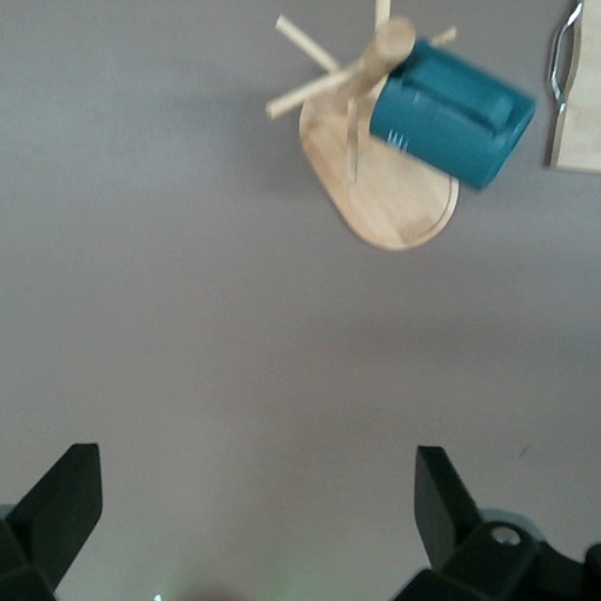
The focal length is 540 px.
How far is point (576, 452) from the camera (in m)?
0.687
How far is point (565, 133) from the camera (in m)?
0.600
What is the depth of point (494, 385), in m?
0.669
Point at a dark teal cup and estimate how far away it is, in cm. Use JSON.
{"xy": [450, 115], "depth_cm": 35.7}
